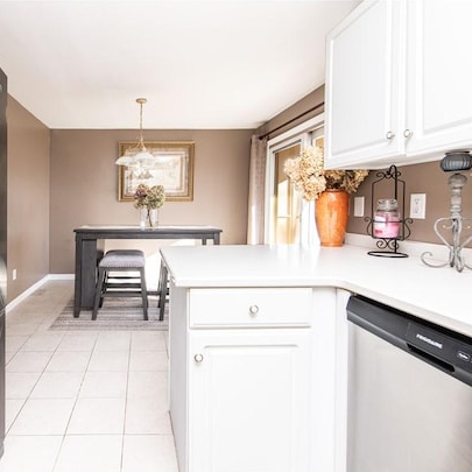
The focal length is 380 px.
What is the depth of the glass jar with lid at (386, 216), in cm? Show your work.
Edges: (386, 198), (386, 239)
Real span ≈ 19.8 cm
Apparent span = 239 − 198 = 41 px
Depth = focal length × real span ÷ apparent span = 380 × 19.8 ÷ 41 = 183.5 cm
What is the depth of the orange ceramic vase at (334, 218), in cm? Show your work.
Edges: (331, 189), (331, 247)
Real span ≈ 33.3 cm
Apparent span = 247 − 189 = 58 px
Depth = focal length × real span ÷ apparent span = 380 × 33.3 ÷ 58 = 218.2 cm
